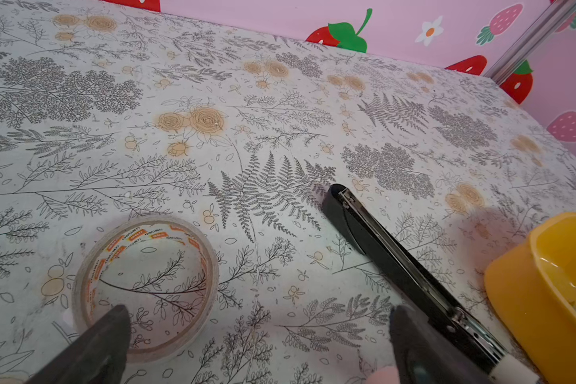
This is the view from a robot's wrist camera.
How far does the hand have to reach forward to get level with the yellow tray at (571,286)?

5.9 inches.

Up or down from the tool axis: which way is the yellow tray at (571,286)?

Down.

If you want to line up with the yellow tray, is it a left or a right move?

Right.

